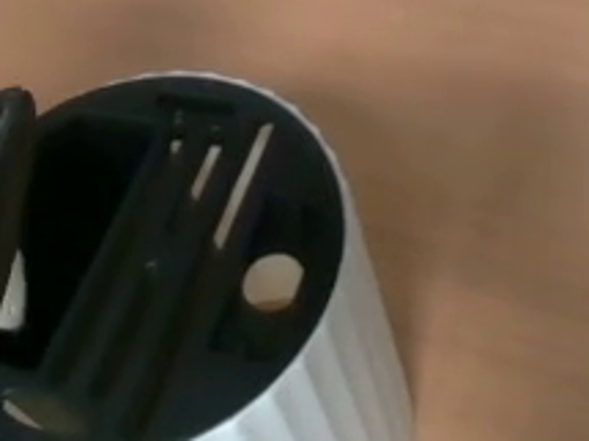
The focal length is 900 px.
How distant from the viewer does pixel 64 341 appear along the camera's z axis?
289mm

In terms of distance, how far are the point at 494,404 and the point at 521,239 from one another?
101 millimetres

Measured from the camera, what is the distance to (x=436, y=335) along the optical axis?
483mm

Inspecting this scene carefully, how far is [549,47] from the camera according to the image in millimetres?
589

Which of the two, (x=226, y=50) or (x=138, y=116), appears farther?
(x=226, y=50)

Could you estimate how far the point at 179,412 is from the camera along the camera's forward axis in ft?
0.887

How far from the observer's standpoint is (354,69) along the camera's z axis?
0.616 meters

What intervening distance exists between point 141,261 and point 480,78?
351 millimetres

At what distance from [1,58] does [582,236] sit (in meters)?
0.460

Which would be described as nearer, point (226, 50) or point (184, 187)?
point (184, 187)

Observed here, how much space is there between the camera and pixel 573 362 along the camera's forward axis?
1.511 feet

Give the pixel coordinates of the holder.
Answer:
(223, 376)

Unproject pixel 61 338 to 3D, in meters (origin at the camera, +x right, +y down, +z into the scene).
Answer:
(-0.074, 0.037, 0.290)

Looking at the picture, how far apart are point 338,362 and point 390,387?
0.079 metres

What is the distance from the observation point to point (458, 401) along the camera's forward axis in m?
0.460

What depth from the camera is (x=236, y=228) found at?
302 mm

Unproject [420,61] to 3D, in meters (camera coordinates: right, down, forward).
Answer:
(0.087, -0.110, 0.607)

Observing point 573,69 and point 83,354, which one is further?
point 573,69
